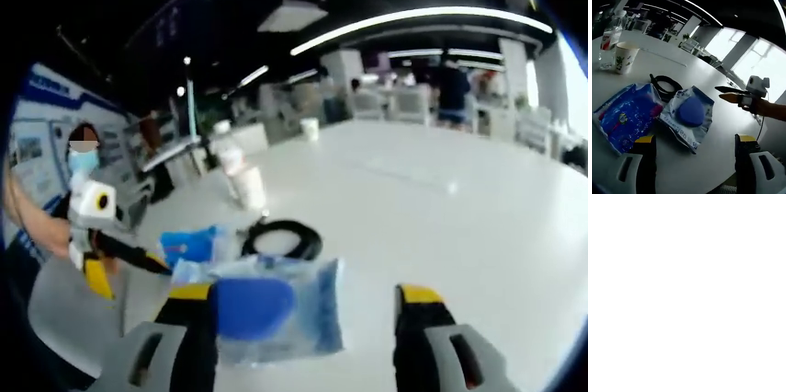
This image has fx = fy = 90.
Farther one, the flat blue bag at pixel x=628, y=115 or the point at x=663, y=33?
The point at x=663, y=33.

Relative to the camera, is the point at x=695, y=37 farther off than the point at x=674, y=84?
Yes.

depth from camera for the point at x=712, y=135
220 mm.

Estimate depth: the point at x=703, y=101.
290 mm.

